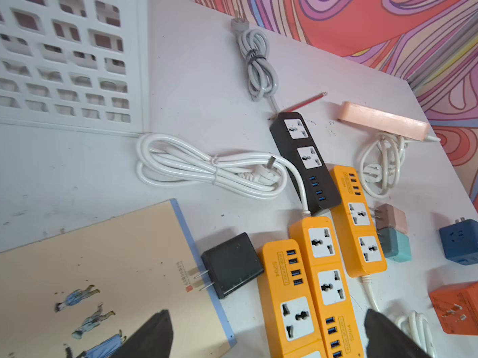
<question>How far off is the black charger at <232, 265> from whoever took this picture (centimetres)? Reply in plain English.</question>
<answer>The black charger at <232, 265> lies at roughly 23.6 centimetres from the camera.</answer>
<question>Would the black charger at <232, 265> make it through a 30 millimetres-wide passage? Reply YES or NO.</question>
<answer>NO</answer>
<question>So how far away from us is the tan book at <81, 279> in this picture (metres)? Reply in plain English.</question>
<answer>Seen from the camera, the tan book at <81, 279> lies at a depth of 0.198 metres.</answer>
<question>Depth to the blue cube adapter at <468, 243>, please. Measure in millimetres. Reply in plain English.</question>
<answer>Along the camera's viewing axis, the blue cube adapter at <468, 243> is 406 millimetres out.</answer>
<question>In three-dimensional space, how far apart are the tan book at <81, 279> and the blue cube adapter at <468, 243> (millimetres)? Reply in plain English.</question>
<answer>Taking depth into account, the tan book at <81, 279> and the blue cube adapter at <468, 243> are 566 millimetres apart.</answer>
